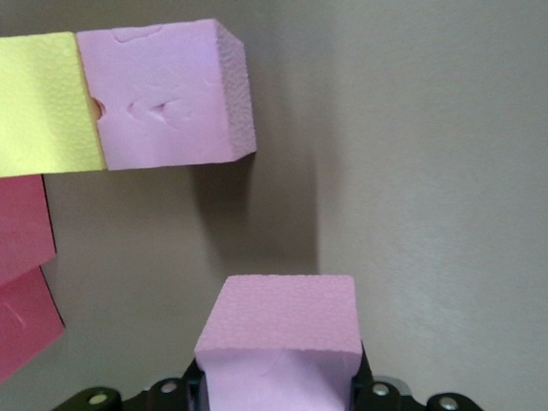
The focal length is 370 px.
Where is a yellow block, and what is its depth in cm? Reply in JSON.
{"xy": [43, 105], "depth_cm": 16.4}
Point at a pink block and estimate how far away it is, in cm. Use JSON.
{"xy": [281, 359], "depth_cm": 12.0}
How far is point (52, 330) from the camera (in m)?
0.26
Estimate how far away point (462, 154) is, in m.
0.21
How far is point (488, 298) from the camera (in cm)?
24.1
